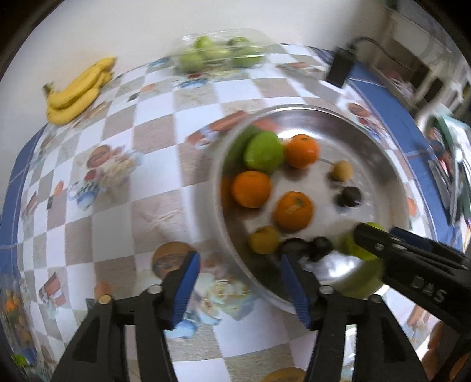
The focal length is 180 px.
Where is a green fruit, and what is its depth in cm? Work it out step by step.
Location: (264, 150)
Endpoints: (246, 146), (283, 156)
Span in pixels = sqrt((283 - 246)**2 + (156 - 146)**2) = 38 px
Physical span ~ 3.8 cm
Distance = focal length * physical span / span in pixels = 180 * 3.8 / 38 = 18.0 cm
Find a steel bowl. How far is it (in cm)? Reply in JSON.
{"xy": [341, 140], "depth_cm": 19.9}
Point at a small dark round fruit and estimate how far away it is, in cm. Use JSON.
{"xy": [321, 246], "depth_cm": 14.5}
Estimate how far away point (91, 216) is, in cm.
17.5
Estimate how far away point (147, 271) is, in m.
0.157
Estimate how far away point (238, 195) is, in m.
0.160
